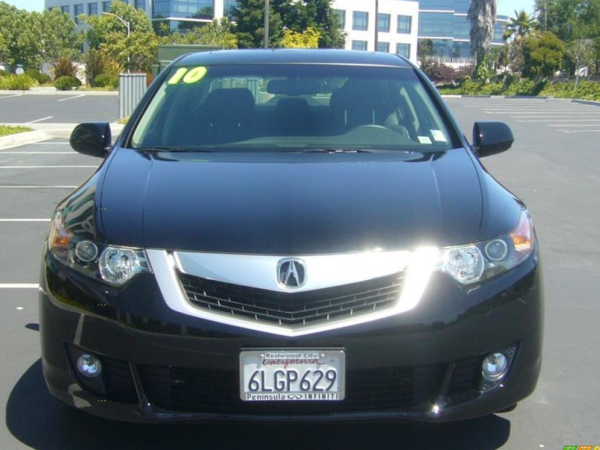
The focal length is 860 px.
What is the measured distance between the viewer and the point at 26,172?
518 inches

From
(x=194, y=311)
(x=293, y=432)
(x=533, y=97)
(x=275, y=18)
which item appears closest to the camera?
(x=194, y=311)

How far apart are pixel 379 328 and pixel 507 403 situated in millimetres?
644

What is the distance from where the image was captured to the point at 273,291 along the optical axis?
2.96 metres

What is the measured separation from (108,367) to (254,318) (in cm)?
59

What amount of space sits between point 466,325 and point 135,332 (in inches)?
46.0

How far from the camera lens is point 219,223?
317 cm

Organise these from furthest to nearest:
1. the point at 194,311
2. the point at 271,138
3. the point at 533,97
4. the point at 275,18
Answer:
the point at 275,18
the point at 533,97
the point at 271,138
the point at 194,311

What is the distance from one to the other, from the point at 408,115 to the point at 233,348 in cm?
210

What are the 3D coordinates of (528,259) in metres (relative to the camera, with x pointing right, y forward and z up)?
(0.88, 3.32, -0.13)

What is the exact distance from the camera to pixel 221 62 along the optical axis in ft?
16.1

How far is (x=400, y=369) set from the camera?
304 cm

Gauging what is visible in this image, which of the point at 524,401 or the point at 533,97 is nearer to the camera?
the point at 524,401

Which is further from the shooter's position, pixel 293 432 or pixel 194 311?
pixel 293 432

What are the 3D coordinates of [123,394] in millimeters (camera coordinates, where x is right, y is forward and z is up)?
(-643, 3118, -616)

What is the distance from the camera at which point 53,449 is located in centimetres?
346

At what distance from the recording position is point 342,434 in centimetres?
362

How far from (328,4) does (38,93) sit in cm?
3756

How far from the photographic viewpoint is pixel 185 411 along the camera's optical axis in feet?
10.1

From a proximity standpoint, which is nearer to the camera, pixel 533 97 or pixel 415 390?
pixel 415 390

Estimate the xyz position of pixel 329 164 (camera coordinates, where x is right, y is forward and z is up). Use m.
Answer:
(0.13, 3.81, 0.27)

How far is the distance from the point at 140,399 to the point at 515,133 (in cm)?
2091

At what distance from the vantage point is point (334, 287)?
298 centimetres
